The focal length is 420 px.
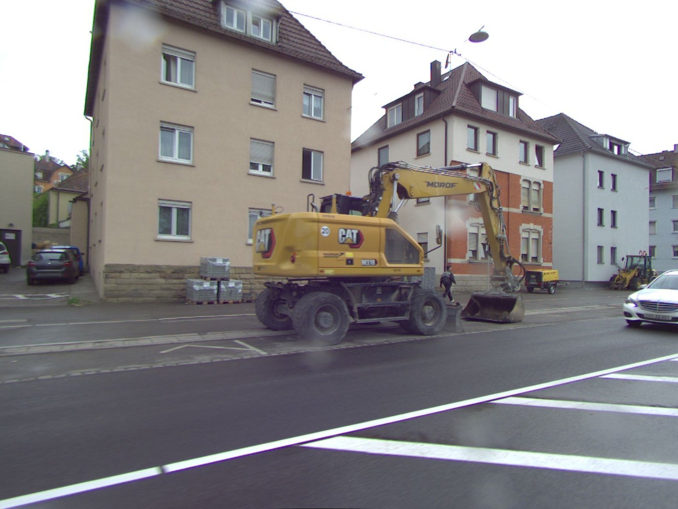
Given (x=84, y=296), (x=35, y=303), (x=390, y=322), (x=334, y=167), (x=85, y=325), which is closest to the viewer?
(x=85, y=325)

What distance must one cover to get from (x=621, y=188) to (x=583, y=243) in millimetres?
7250

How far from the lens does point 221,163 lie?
1630 cm

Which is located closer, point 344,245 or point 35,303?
point 344,245

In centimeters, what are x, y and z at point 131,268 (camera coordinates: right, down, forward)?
(-728, 47, 1438)

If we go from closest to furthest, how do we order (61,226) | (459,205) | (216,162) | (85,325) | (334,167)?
(85,325), (216,162), (334,167), (459,205), (61,226)

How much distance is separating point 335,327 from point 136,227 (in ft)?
32.4

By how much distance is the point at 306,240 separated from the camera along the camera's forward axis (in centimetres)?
786

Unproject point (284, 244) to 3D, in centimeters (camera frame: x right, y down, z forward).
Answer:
(-106, -19, 802)

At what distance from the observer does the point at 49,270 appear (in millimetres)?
16409

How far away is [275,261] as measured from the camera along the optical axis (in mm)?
8148

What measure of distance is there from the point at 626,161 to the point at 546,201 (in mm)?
12868

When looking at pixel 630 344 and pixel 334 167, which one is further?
pixel 334 167

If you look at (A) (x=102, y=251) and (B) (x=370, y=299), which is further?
(A) (x=102, y=251)

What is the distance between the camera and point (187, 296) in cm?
1460

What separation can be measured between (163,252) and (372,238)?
952 centimetres

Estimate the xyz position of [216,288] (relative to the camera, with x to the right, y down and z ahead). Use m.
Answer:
(-4.37, 1.16, 14.71)

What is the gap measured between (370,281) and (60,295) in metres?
11.2

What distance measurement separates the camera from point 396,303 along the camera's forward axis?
9.58m

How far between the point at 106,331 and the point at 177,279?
6.90 m

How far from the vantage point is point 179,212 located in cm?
1567

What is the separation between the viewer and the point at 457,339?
8381 millimetres

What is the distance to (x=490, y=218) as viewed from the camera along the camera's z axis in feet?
41.3
